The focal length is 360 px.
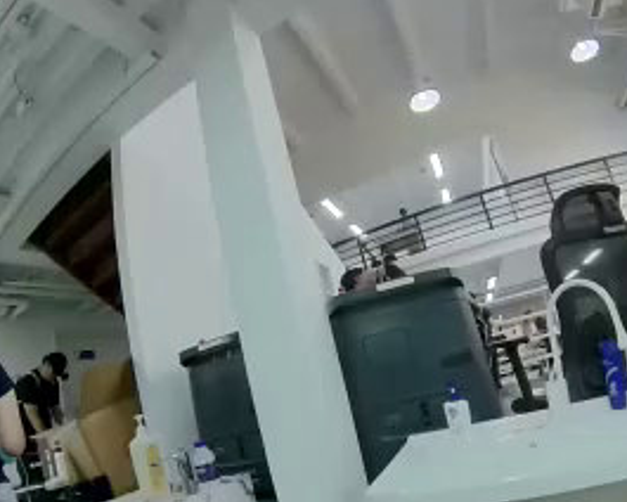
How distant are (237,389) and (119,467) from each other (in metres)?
0.782

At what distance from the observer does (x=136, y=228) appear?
1.941 meters

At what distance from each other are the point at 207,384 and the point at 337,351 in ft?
2.130

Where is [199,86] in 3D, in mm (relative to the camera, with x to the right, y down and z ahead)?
(-446, -676, 1449)

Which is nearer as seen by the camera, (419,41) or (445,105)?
(419,41)

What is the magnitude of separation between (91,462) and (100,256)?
78.53 inches

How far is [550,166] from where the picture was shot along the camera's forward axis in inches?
237.84

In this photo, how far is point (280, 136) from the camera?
1487 mm

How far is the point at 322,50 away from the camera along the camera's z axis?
17.485 feet

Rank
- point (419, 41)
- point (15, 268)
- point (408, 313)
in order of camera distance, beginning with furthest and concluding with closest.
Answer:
point (419, 41) → point (15, 268) → point (408, 313)

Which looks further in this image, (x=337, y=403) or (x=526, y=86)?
(x=526, y=86)

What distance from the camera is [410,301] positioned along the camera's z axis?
4.109 ft

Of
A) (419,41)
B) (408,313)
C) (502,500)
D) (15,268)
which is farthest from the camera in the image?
(419,41)

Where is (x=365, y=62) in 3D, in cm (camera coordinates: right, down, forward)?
(77.4, -297.8, 566.0)

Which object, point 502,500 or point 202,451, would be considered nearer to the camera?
point 502,500

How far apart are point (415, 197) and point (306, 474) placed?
6681 mm

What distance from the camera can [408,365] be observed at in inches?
45.99

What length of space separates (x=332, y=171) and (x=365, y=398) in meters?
6.248

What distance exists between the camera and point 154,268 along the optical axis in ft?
6.328

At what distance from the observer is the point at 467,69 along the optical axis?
19.302ft

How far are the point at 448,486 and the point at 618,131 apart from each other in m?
7.810

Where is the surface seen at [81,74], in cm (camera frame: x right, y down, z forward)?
(-129.0, -108.2, 189.9)

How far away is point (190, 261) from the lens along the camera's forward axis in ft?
7.095
